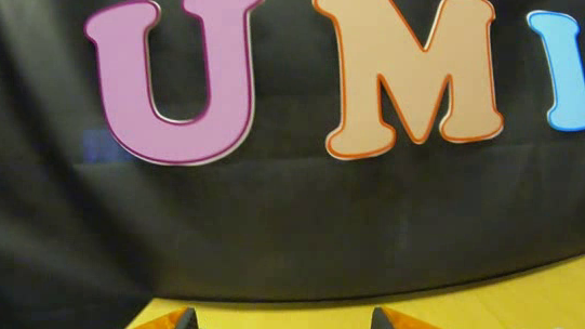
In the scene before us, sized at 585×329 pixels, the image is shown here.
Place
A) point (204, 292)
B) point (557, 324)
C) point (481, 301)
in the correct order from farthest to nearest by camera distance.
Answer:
point (204, 292)
point (481, 301)
point (557, 324)

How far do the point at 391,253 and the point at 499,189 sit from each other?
0.243m

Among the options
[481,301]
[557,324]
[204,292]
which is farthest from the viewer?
[204,292]

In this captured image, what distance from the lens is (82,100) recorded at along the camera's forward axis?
50.2 centimetres

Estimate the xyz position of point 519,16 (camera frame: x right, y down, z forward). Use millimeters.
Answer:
(434, -318, 499)

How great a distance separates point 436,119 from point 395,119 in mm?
73

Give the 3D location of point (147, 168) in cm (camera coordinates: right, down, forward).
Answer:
(-24.1, 0.8, 54.1)

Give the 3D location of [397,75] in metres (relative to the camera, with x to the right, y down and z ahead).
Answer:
(0.165, -0.158, 0.509)

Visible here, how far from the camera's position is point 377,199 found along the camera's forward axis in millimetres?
564

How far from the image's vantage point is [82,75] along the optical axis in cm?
49.1

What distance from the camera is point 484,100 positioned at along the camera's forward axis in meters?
0.525

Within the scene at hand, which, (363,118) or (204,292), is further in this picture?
(204,292)

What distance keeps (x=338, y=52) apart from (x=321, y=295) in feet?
1.644

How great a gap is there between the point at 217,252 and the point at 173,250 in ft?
0.276

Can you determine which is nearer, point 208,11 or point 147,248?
point 208,11

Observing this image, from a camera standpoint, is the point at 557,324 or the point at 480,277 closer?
the point at 557,324

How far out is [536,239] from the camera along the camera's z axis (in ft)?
1.919

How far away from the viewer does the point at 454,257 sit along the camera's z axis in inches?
23.38

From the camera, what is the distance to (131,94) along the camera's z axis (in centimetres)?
50.2

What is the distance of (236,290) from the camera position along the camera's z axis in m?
0.625

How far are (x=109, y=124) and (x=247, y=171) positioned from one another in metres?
0.249

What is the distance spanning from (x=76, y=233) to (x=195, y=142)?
1.090 feet

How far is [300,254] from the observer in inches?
23.45
